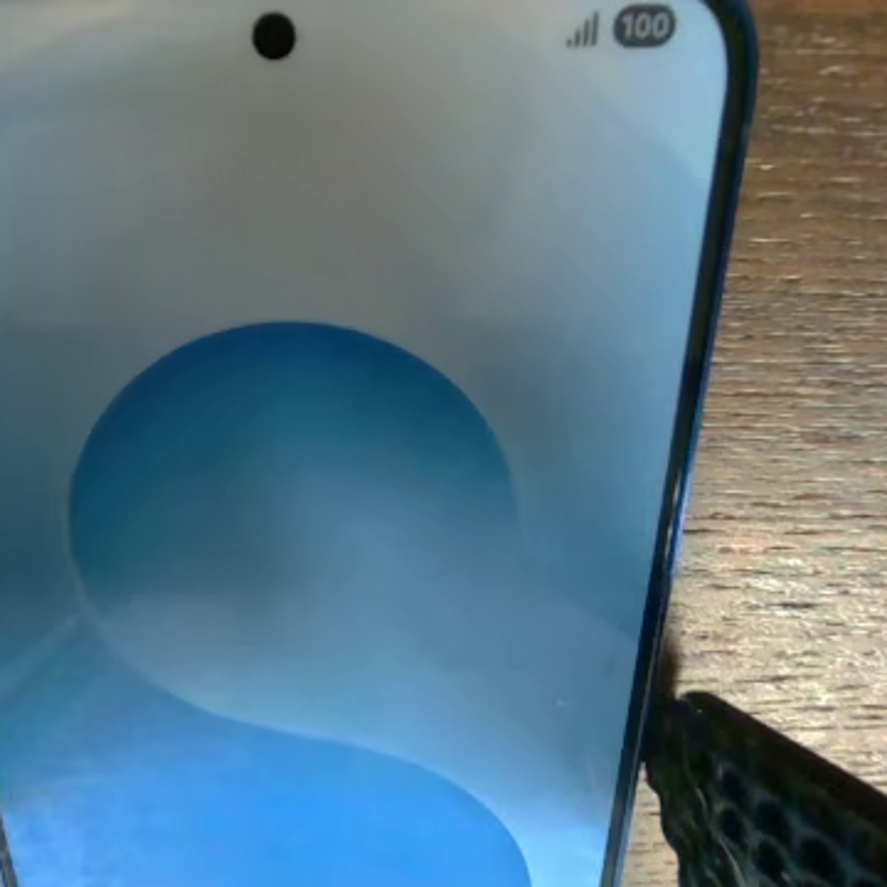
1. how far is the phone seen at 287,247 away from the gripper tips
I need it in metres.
0.057 metres.
